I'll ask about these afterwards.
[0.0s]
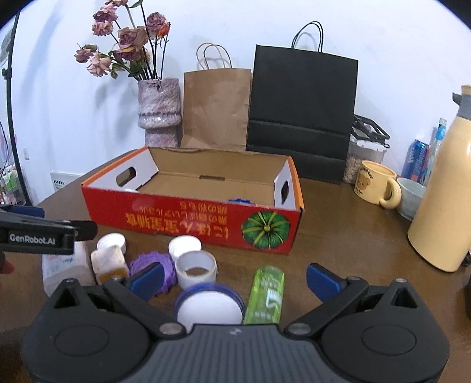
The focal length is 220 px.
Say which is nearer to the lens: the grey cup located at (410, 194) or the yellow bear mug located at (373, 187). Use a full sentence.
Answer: Comparing how far the grey cup located at (410, 194) and the yellow bear mug located at (373, 187) are from the camera, the nearer is the grey cup.
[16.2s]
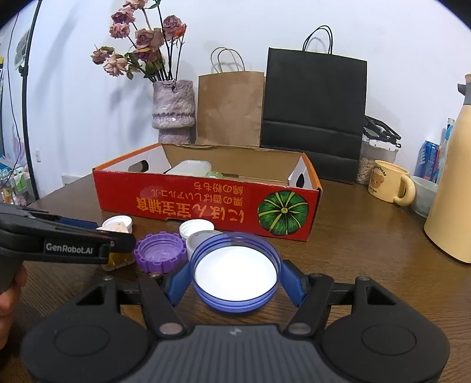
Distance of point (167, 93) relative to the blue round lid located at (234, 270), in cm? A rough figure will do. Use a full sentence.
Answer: Taking depth into account, the blue round lid located at (234, 270) and point (167, 93) are 57 cm apart.
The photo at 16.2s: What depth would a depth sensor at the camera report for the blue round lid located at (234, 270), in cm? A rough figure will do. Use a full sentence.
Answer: From the lens, the blue round lid located at (234, 270) is about 15 cm away.
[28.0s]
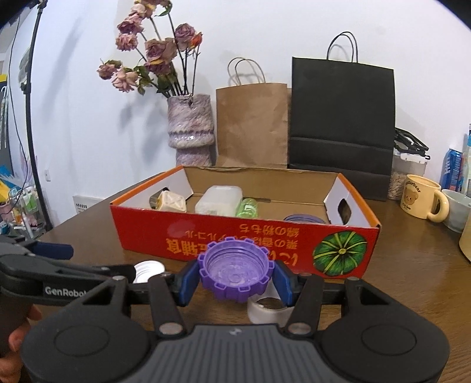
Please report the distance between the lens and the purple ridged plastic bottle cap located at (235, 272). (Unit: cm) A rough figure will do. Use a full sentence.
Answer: In camera coordinates, the purple ridged plastic bottle cap located at (235, 272) has a depth of 15 cm.
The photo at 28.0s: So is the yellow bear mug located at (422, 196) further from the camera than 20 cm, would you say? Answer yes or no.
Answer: yes
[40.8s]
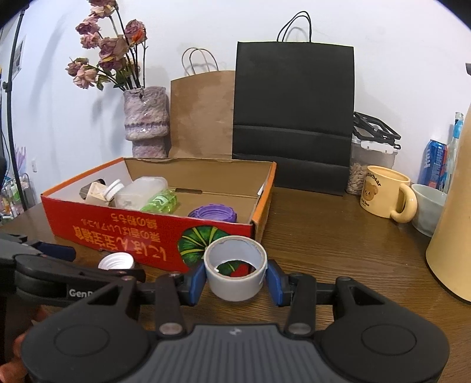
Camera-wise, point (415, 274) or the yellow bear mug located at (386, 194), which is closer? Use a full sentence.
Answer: Of point (415, 274) and the yellow bear mug located at (386, 194), the shallower in depth is point (415, 274).
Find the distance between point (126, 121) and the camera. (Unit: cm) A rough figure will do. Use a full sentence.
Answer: The estimated depth of point (126, 121) from the camera is 52 cm.
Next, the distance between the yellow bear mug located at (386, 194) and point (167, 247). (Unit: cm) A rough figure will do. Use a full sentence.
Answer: Taking depth into account, the yellow bear mug located at (386, 194) and point (167, 247) are 37 cm apart.
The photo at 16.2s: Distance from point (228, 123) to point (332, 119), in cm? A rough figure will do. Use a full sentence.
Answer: Taking depth into account, point (332, 119) and point (228, 123) are 28 cm apart.
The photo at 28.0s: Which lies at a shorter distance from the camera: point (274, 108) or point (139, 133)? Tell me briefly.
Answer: Depth-wise, of point (274, 108) and point (139, 133), the nearer is point (274, 108).
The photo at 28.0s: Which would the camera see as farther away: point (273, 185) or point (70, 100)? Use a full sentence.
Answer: Comparing point (273, 185) with point (70, 100), the object at greater depth is point (70, 100).
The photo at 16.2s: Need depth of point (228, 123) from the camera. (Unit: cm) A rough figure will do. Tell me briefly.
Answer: The image puts point (228, 123) at a depth of 58 cm.
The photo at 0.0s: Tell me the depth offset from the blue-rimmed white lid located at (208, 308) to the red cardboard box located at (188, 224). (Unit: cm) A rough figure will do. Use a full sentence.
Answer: Behind the blue-rimmed white lid located at (208, 308), at a greater camera distance, sits the red cardboard box located at (188, 224), by 8 cm.
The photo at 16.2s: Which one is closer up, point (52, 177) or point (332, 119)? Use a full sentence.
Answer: Comparing point (52, 177) and point (332, 119), the smaller distance from the camera belongs to point (332, 119).
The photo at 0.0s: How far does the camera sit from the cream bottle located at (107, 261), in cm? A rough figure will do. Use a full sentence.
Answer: As far as I can tell, the cream bottle located at (107, 261) is 21 cm from the camera.
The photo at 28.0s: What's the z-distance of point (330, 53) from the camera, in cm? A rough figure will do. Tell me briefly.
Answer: The depth of point (330, 53) is 44 cm.
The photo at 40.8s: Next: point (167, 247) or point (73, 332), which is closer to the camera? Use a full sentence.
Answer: Of point (167, 247) and point (73, 332), nearest the camera position is point (73, 332).
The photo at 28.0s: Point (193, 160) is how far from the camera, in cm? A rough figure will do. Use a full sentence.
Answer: From where the picture was taken, point (193, 160) is about 60 cm away.
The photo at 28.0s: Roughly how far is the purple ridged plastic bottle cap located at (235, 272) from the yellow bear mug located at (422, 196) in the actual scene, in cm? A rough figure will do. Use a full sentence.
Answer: Taking depth into account, the purple ridged plastic bottle cap located at (235, 272) and the yellow bear mug located at (422, 196) are 45 cm apart.
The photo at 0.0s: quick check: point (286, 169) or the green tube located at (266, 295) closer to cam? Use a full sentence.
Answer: The nearer to the camera, of point (286, 169) and the green tube located at (266, 295), is the green tube located at (266, 295).
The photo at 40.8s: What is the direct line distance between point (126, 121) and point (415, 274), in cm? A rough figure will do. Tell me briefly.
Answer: The distance of point (126, 121) from point (415, 274) is about 72 cm.
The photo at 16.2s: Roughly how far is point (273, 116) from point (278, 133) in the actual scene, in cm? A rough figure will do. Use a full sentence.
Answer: The segment joining point (273, 116) and point (278, 133) has a length of 4 cm.
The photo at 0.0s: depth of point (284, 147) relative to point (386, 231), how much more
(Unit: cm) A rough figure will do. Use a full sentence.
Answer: The front-to-back separation from point (386, 231) back to point (284, 147) is 17 cm.
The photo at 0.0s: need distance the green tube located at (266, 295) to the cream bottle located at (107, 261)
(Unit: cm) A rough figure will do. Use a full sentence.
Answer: The segment joining the green tube located at (266, 295) and the cream bottle located at (107, 261) has a length of 17 cm.
